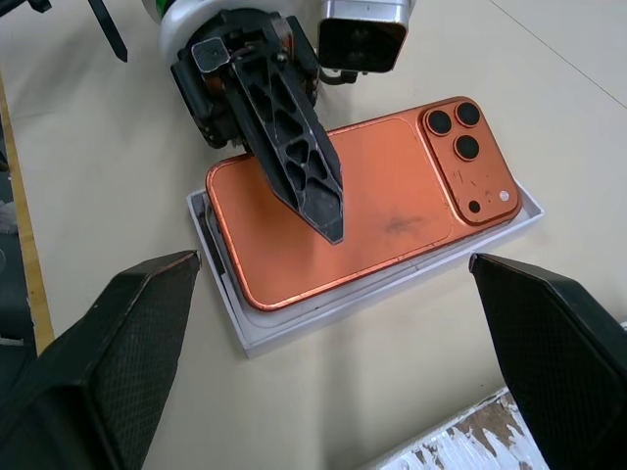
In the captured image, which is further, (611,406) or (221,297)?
(221,297)

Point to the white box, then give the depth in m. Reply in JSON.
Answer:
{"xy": [294, 324], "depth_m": 0.187}

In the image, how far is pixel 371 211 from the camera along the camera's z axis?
191 mm

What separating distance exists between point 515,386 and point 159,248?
18.8cm

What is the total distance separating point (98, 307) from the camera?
64 mm

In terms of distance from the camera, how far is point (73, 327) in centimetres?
6.1

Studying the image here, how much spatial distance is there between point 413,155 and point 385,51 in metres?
0.05

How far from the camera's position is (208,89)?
158mm

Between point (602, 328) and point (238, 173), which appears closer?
point (602, 328)

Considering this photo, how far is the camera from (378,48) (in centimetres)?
17.6

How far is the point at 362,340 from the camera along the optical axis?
0.19 metres

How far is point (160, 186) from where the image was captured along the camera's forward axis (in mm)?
240

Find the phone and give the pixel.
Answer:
[349, 201]

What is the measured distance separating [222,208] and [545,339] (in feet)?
0.45

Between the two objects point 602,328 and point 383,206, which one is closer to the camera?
point 602,328

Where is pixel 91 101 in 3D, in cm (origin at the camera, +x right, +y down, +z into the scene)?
(-15.8, -9.7, 27.8)

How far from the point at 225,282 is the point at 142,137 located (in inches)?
5.19

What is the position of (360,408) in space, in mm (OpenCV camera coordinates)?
(23, 79, 174)

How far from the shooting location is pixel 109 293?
0.07 m
